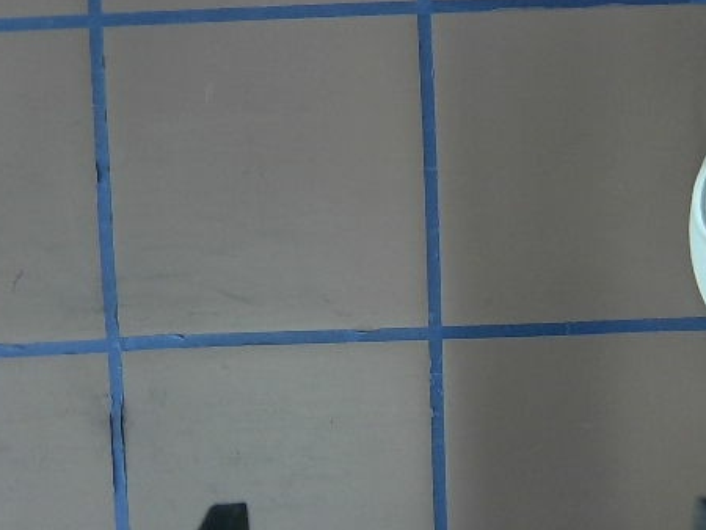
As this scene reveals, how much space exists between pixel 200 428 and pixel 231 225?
0.510ft

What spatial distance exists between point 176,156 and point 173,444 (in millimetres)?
216

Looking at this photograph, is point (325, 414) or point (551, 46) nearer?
point (551, 46)

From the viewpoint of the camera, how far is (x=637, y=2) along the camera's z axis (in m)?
0.506

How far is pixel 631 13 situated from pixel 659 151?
10.2cm

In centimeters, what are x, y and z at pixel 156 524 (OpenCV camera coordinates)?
(-14.8, 19.7, 56.7)

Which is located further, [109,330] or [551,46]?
[109,330]

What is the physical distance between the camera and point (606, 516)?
53.4cm

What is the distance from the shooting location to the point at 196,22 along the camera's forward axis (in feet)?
1.765

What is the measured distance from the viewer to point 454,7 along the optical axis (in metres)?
0.519

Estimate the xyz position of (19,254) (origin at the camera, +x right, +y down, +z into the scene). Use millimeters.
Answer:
(-248, -8, 563)

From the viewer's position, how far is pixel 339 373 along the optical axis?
54.6cm

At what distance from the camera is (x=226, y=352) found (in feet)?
1.814

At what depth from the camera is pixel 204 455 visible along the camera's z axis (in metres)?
0.560

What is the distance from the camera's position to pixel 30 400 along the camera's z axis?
569 mm

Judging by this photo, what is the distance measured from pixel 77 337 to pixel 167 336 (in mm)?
67

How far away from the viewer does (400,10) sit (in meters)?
0.523

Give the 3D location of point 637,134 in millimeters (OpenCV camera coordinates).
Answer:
(207, -96, 513)

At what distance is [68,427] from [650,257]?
0.453 meters

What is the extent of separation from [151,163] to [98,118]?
0.169 feet
